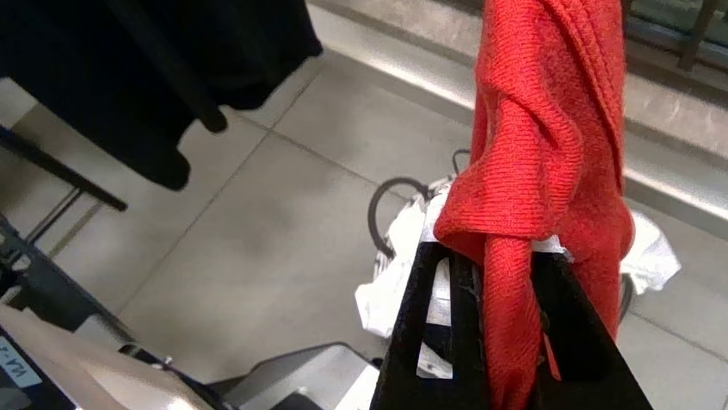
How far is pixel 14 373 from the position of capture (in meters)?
0.30

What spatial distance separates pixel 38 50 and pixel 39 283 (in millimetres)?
247

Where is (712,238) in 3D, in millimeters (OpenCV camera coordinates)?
(712, 66, 1045)

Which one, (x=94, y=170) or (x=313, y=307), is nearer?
(x=313, y=307)

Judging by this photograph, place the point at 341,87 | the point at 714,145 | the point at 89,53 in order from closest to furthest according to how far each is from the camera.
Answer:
the point at 89,53
the point at 714,145
the point at 341,87

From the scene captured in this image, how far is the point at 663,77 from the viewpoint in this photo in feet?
3.01

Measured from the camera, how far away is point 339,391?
2.902 ft

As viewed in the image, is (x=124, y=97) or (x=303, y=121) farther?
(x=303, y=121)

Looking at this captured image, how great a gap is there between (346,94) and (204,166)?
423mm

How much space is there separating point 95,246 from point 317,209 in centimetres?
59.1

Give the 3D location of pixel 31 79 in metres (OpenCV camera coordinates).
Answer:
(-0.342, -0.129, 0.630)

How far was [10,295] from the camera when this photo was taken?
648 millimetres

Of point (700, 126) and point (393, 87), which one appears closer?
point (700, 126)

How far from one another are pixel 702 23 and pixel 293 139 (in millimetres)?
997

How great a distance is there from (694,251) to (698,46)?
426mm

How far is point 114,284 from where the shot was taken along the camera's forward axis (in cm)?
143.2

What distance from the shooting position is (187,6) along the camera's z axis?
681mm

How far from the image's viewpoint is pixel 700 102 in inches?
34.96

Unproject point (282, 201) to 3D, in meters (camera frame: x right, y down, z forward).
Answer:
(-0.195, -0.006, 1.415)

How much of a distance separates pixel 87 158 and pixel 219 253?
56.5 cm

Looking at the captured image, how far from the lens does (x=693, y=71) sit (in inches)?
34.60

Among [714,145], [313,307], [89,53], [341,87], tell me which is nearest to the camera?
[89,53]

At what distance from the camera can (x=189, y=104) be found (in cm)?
75.5
